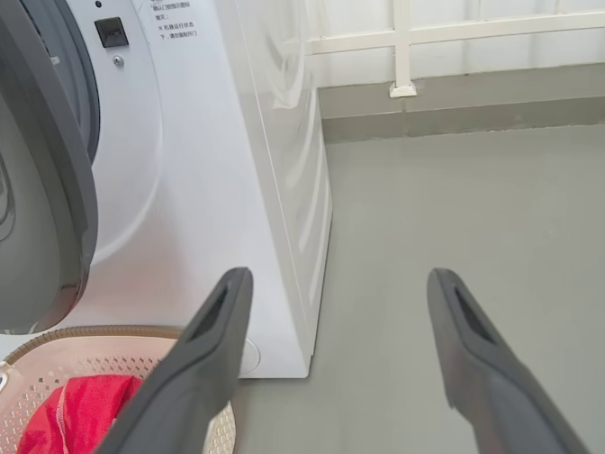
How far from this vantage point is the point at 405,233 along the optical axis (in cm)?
83.9

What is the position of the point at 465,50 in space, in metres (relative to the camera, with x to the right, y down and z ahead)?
(0.465, -0.501, 1.213)

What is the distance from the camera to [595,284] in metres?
0.656

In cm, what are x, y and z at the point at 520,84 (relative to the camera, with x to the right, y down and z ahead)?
(59.2, -38.7, 115.2)

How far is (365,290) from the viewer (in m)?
0.736

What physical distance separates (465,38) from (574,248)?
0.641 metres

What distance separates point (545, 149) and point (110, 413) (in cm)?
100.1

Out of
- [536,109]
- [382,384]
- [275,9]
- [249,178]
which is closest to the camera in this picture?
[249,178]

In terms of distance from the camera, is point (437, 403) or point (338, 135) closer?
point (437, 403)

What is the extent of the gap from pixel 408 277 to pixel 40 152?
588 mm

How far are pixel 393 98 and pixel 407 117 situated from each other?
8.6 cm

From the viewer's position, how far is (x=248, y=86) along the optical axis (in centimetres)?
39.8

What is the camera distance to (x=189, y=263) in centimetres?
49.1

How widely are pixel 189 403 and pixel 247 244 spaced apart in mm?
395

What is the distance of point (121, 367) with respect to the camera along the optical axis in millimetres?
584

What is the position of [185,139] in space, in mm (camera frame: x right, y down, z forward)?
(-105, -79, 400)

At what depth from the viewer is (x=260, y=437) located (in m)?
0.559

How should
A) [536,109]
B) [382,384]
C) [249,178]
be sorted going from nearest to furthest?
[249,178], [382,384], [536,109]

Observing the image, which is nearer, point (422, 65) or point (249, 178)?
point (249, 178)

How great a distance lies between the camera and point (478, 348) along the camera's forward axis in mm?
77

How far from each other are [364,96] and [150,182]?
893mm

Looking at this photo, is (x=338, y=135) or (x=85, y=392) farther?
(x=338, y=135)

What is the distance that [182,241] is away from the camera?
1.551ft
